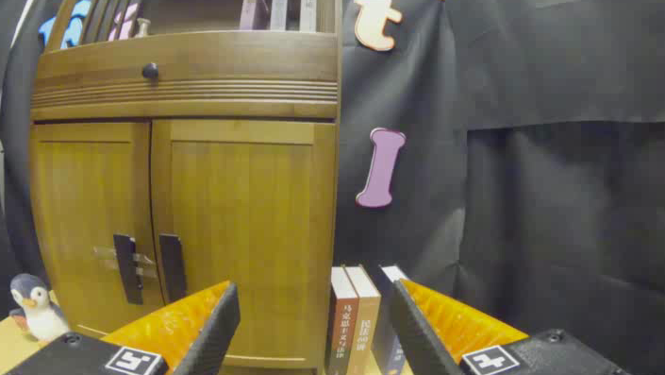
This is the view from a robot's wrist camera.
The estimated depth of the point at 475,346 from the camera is 0.087 meters.
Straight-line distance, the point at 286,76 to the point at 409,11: 0.896 meters.
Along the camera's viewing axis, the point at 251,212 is 0.421 meters out.
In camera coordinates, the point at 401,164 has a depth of 1.027 meters.
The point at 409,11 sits 0.958 meters from the camera.
